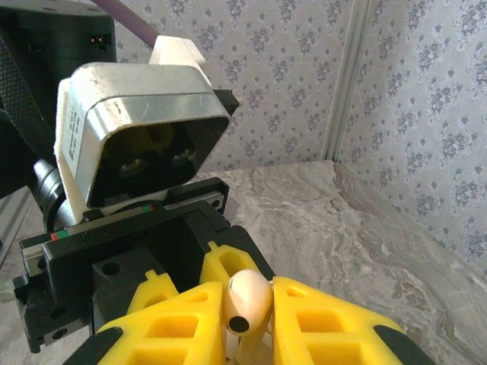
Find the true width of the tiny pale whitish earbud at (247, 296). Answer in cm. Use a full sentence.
The tiny pale whitish earbud at (247, 296) measures 1.3cm across.
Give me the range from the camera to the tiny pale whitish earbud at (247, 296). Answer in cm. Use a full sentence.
The z-distance from the camera to the tiny pale whitish earbud at (247, 296) is 8.1cm.
